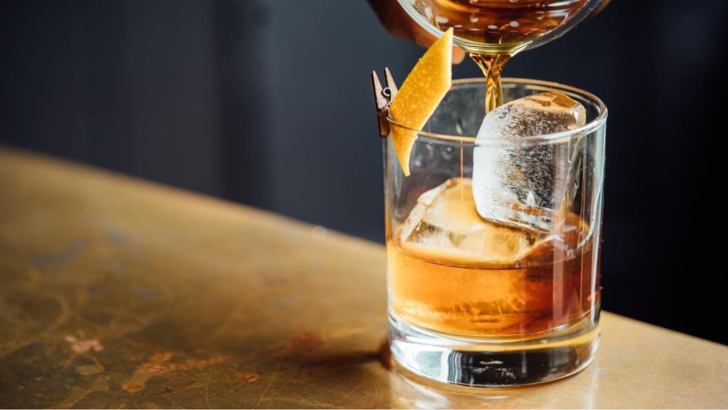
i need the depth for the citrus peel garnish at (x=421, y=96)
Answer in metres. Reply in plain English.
The camera sees the citrus peel garnish at (x=421, y=96) at a depth of 0.518 metres.
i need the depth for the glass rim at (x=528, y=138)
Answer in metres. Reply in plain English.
The camera sees the glass rim at (x=528, y=138) at a depth of 0.497 metres.
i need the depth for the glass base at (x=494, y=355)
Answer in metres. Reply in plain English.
The camera sees the glass base at (x=494, y=355) at a depth of 0.520 metres.
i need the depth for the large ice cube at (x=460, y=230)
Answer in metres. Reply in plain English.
The camera sees the large ice cube at (x=460, y=230) at a depth of 0.522 metres.
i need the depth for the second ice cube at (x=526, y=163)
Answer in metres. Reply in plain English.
The camera sees the second ice cube at (x=526, y=163) at a depth of 0.503 metres.
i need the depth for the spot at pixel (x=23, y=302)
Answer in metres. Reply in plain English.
The camera sees the spot at pixel (x=23, y=302) at a depth of 0.634 metres.
